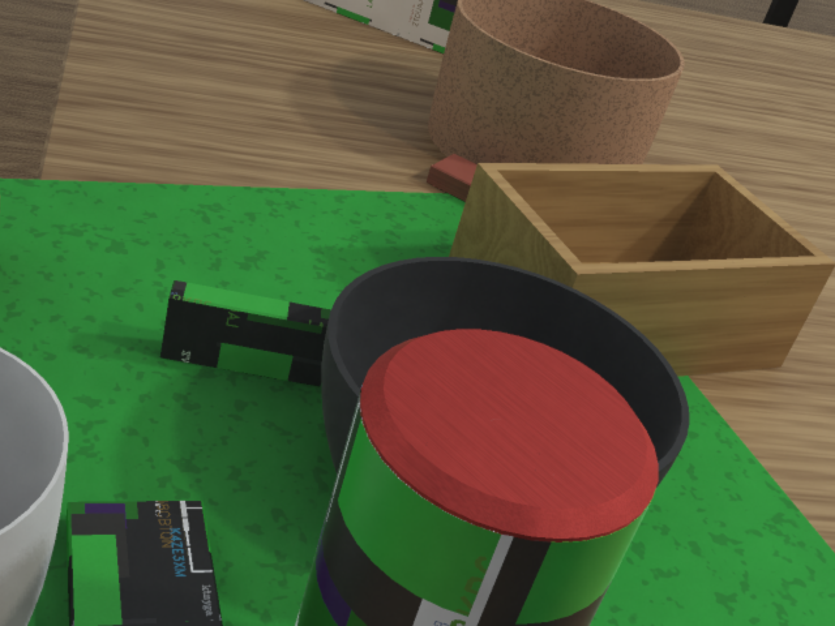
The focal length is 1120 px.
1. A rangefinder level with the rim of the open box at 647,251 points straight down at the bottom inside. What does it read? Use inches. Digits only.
2.0
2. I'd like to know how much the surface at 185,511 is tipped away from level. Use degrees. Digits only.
0
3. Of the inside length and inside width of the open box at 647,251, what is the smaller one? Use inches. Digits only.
2.9
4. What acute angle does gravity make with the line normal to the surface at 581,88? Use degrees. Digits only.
90
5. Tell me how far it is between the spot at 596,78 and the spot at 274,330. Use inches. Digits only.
9.7
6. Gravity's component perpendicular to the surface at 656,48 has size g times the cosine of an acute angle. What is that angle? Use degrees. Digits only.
90
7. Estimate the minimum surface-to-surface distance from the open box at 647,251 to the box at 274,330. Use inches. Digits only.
3.4
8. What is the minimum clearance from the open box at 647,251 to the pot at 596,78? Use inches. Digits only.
2.2
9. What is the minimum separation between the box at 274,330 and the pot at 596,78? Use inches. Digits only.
8.2
